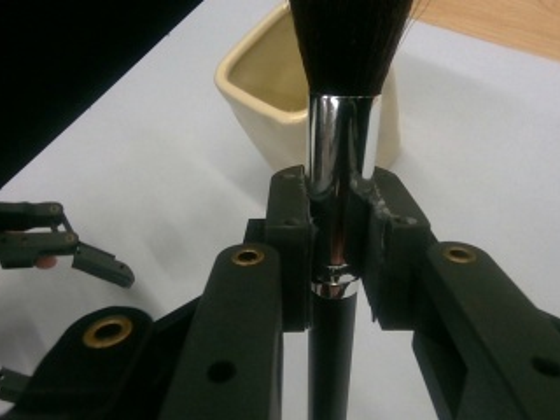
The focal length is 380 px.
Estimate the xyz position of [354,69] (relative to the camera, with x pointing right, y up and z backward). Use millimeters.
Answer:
(16, 29, -78)

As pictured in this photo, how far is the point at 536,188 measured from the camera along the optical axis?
23.6cm

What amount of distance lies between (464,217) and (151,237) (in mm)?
244

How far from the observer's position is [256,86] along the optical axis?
0.25 meters

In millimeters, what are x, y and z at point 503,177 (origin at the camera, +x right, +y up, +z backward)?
(151, 22, -247)

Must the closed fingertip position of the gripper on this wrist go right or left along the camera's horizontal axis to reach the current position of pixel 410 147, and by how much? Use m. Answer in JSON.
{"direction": "right", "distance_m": 0.083}

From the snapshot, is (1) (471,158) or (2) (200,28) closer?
(1) (471,158)

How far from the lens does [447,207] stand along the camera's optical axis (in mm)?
251

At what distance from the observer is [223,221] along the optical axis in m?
0.31

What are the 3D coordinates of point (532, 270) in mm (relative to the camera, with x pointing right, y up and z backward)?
(150, -36, -216)

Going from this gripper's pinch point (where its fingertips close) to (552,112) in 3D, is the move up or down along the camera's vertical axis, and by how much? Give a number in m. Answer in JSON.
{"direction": "up", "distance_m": 0.075}

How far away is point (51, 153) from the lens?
1.387 ft

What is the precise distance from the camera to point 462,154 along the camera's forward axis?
26.4 cm

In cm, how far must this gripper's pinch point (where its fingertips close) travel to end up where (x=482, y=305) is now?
5.6

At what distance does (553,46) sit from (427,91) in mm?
118

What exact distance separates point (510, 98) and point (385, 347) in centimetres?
20.2

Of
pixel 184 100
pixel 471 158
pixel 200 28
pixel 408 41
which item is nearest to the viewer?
pixel 471 158

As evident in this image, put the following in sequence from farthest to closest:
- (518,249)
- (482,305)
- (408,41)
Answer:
(408,41)
(518,249)
(482,305)

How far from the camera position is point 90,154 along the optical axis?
1.318 feet

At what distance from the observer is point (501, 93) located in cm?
27.5

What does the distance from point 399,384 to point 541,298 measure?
0.10m

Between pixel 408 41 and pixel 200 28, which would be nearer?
pixel 408 41

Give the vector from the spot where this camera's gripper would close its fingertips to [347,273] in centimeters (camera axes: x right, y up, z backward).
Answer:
(0.1, -1.0, 1.6)

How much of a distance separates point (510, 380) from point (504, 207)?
0.23 m

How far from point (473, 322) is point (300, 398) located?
0.652 feet

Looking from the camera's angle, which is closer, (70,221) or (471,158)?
(471,158)

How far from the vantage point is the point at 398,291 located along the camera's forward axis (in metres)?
0.08
